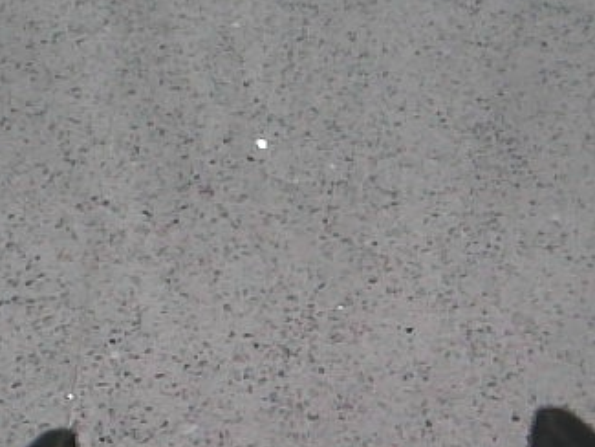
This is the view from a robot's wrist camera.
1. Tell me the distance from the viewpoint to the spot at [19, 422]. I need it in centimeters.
Roughly 30.6 centimeters.
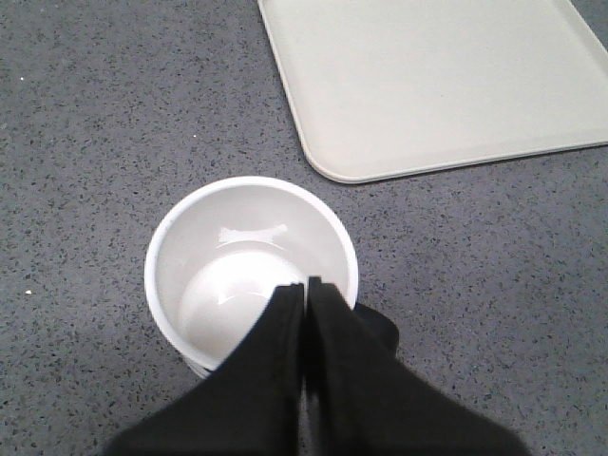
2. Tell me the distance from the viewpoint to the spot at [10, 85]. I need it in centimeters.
Roughly 34.2 centimeters.
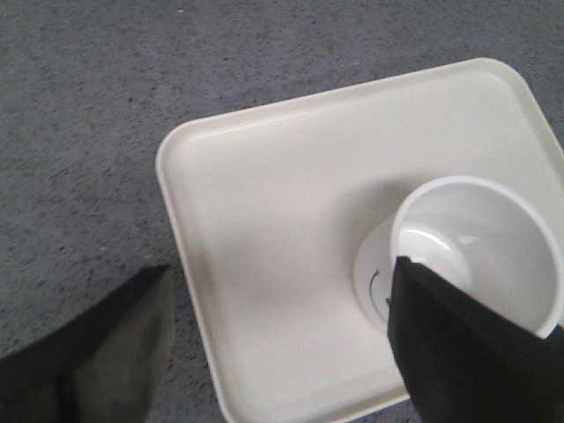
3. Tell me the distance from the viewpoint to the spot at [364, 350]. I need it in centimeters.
Roughly 28.6 centimeters.
